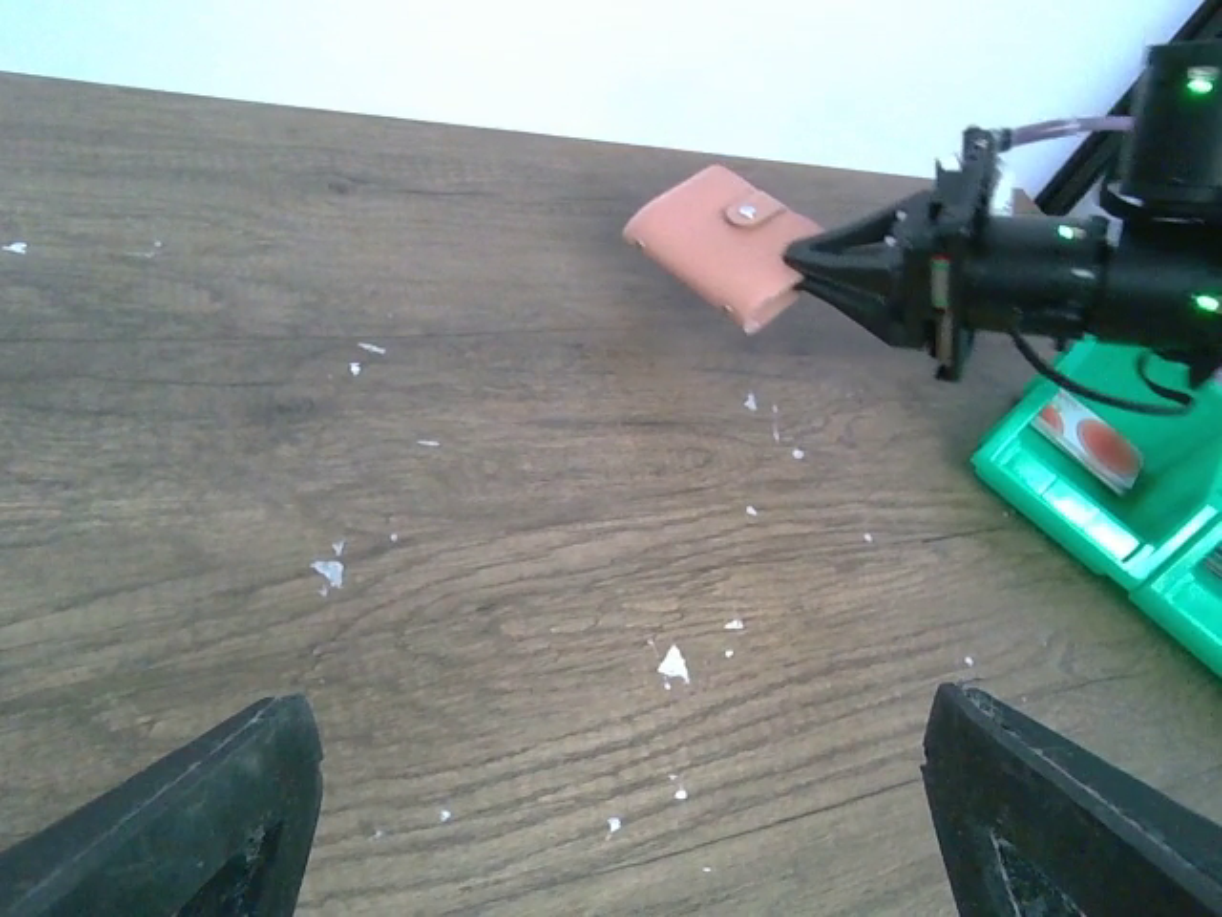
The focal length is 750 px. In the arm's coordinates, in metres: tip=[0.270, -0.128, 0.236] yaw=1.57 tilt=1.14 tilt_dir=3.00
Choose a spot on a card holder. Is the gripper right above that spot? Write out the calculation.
Card holder: at (715, 230)
Going straight down, the gripper lands: below the picture
Gap right in the picture: about 0.101 m
Gap up in the picture: about 0.355 m
Picture right, in the arm's axes = (cos(yaw), sin(yaw)) = (cos(1.57), sin(1.57)) = (0.001, 1.000)
Picture up, in the arm's axes = (-sin(yaw), cos(yaw)) = (-1.000, 0.001)
Move = gap right * picture right + gap up * picture up = 0.101 * (0.001, 1.000) + 0.355 * (-1.000, 0.001) = (-0.355, 0.101) m
Goal = tip + move = (0.270, -0.128) + (-0.355, 0.101) = (-0.085, -0.027) m
Length of the move = sqrt((-0.355)^2 + 0.101^2) = 0.369 m
Lined up (within 0.02 m)? 0.369 >= 0.02, so no
